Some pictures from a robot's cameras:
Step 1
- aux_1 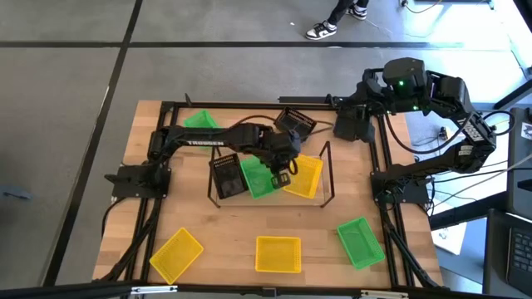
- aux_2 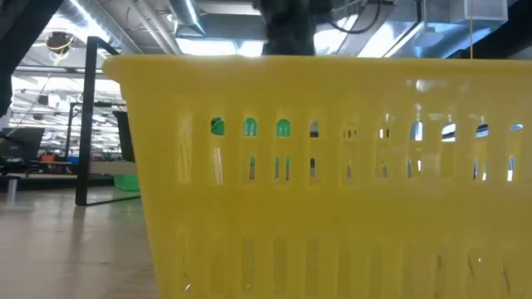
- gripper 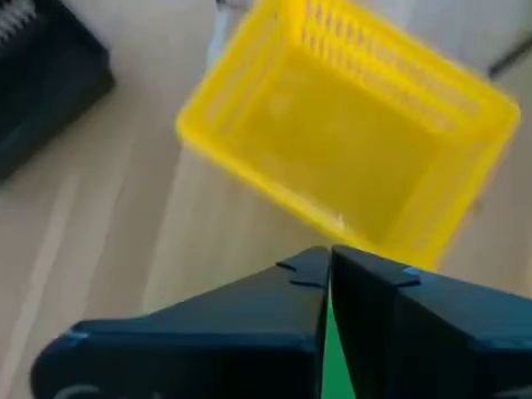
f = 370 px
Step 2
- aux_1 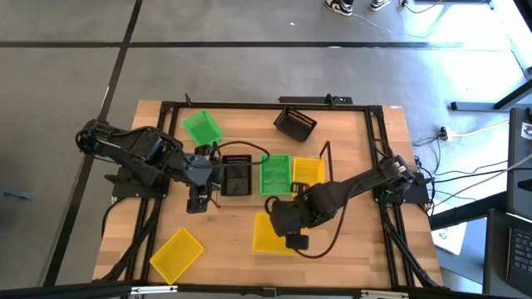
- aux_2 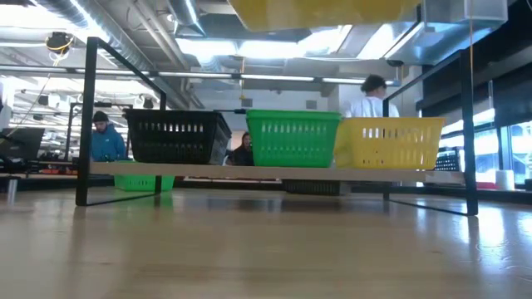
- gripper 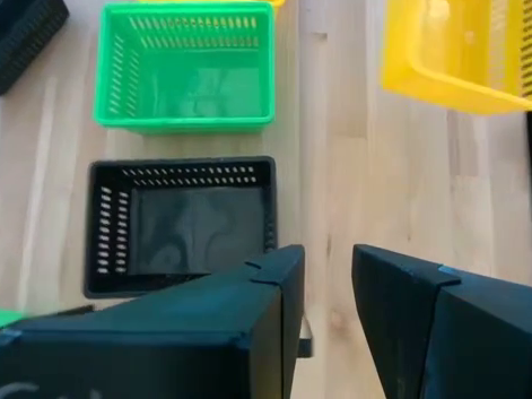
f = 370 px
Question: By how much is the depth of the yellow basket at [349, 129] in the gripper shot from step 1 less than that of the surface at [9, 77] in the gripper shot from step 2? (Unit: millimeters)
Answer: 130 mm

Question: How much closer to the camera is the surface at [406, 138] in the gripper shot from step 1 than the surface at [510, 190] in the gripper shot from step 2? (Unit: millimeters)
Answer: 120 mm

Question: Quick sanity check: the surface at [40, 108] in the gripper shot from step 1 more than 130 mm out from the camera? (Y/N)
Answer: Y

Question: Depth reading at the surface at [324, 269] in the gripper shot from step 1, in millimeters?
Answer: About 76 mm

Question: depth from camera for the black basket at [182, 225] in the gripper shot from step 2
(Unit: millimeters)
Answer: About 383 mm

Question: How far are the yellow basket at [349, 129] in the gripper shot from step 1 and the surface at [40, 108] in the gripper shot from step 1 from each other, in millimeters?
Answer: About 253 mm

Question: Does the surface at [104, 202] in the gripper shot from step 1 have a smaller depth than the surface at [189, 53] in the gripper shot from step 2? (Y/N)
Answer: Y

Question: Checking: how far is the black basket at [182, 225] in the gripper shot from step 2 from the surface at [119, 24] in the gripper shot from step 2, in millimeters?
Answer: About 204 mm

